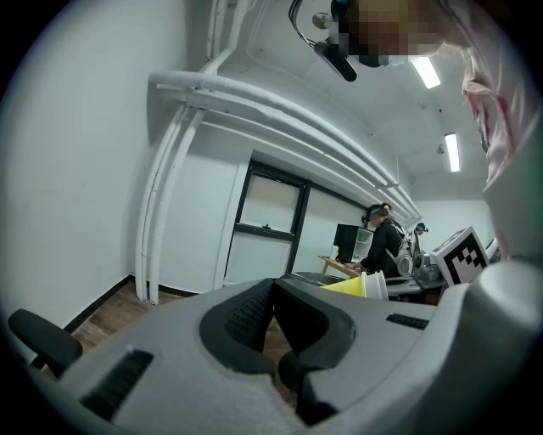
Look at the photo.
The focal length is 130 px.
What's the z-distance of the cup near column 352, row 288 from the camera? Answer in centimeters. I'd estimate 14 centimeters.
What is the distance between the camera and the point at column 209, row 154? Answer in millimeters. 1188 millimeters or so.
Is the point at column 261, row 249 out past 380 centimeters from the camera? Nope.
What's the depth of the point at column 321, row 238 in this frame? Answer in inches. Maybe 80 inches.
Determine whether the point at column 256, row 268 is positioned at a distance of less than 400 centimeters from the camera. Yep.
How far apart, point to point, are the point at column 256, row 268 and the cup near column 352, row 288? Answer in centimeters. Around 172 centimeters.
